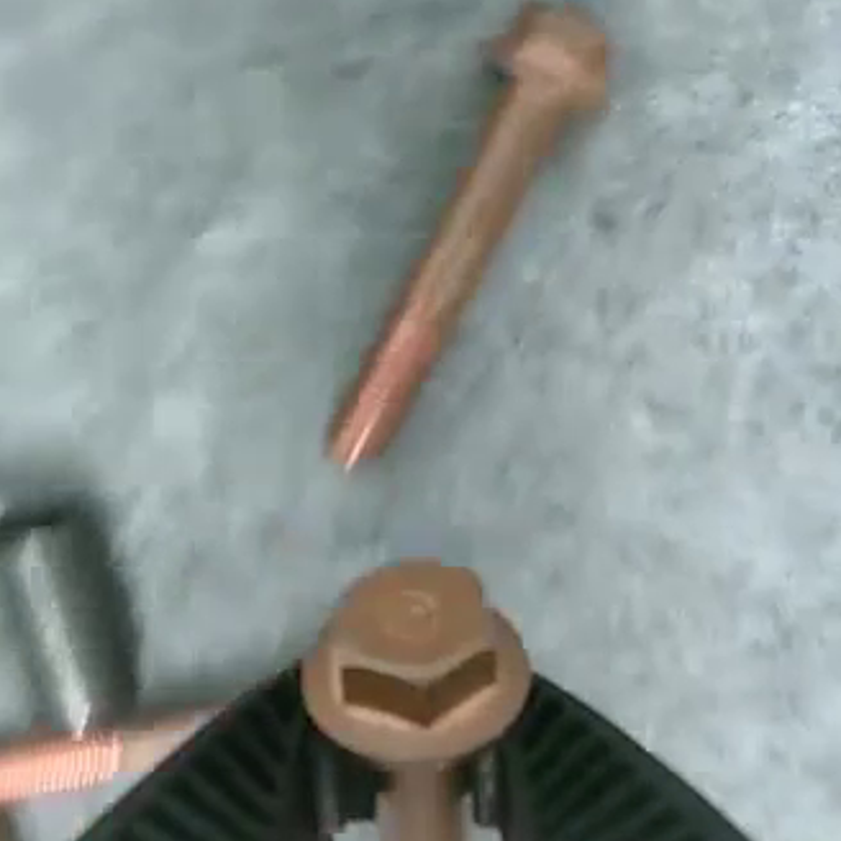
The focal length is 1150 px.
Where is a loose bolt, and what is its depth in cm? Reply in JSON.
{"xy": [465, 226], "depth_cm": 17.2}
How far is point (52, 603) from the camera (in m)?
0.185
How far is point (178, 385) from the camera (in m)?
0.190
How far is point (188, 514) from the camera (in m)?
0.197
